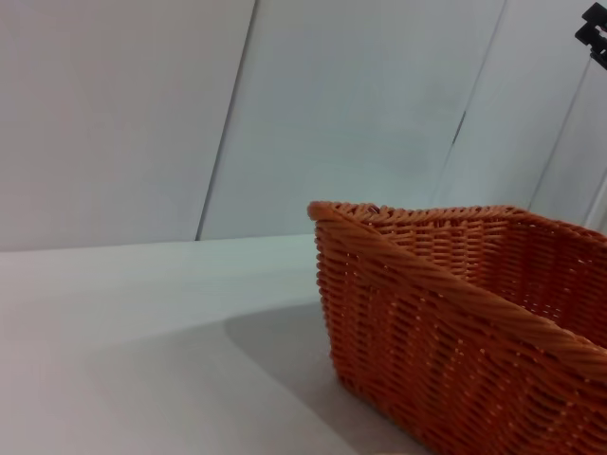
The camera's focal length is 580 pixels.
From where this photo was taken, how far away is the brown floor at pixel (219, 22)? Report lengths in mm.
No brown floor in this image
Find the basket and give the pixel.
(456, 321)
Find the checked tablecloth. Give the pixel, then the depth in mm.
Not in the image
